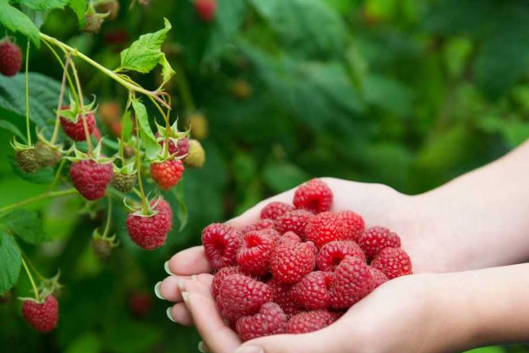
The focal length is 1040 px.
Q1. The raspberry seen at 242,296 — how wide is it in reality?
A1. 1.8 cm

Q2. the depth at the raspberry cluster?
A2. 45.3 cm

Q3. If you stretched a string from the fruit stem seen at 27,95 straight to the raspberry seen at 242,296, how long would it be?
A3. 12.1 cm

Q4. Check the length of the fruit stem seen at 27,95.
A4. 3.9 cm

Q5. Camera distance of the fruit stem seen at 27,95?
A5. 38.3 cm

